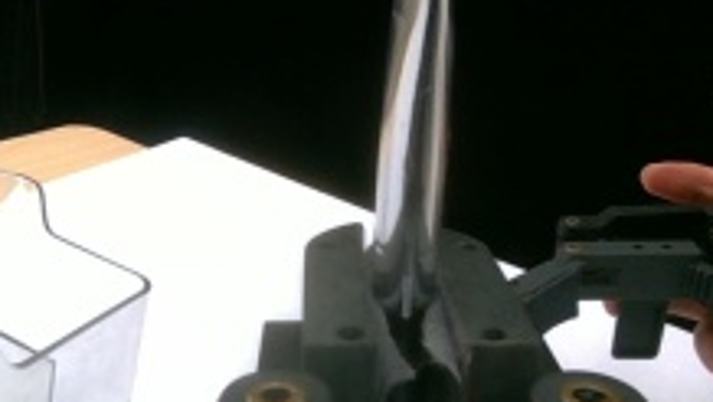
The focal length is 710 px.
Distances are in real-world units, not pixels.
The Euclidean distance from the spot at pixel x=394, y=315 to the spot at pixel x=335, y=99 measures 115.4 cm.
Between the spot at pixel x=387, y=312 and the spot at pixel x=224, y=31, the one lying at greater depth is the spot at pixel x=224, y=31.
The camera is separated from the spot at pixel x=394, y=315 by 9.3 cm.
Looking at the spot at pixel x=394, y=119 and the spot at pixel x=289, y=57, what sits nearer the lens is the spot at pixel x=394, y=119.
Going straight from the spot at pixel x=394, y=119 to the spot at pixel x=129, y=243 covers 34.4 cm.
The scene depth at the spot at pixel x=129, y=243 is 40.0 cm.
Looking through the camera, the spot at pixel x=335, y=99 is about 123.0 cm away.
